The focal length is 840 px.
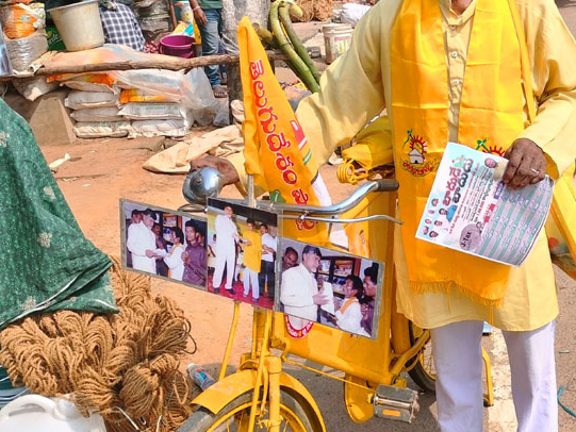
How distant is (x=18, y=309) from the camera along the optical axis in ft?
9.43

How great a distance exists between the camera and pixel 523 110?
7.29ft

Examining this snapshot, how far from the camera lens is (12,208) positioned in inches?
115

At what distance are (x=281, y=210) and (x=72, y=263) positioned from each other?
1.21 m

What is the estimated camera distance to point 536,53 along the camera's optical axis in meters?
2.21

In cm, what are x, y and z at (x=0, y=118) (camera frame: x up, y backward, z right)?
(32, -287, -93)

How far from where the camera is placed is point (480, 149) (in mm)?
2194

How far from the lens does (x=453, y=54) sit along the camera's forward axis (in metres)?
2.19

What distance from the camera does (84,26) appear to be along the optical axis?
24.9ft

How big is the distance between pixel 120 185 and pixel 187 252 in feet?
13.5

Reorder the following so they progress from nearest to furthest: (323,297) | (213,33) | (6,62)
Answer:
(323,297), (6,62), (213,33)

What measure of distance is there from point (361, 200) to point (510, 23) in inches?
24.3

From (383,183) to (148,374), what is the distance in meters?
1.03

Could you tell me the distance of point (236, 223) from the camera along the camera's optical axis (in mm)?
1955

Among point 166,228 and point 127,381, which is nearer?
point 166,228

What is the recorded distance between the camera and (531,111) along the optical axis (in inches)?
88.1

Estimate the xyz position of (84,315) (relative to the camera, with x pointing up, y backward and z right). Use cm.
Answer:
(-33, -289, -67)

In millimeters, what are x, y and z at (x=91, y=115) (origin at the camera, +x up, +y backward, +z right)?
(825, -7147, -1600)

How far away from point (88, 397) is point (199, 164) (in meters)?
0.96

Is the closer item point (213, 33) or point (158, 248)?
point (158, 248)

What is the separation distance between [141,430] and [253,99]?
137 cm

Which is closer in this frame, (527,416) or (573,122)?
(573,122)

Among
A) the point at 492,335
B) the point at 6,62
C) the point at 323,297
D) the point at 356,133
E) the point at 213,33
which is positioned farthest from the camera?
the point at 213,33
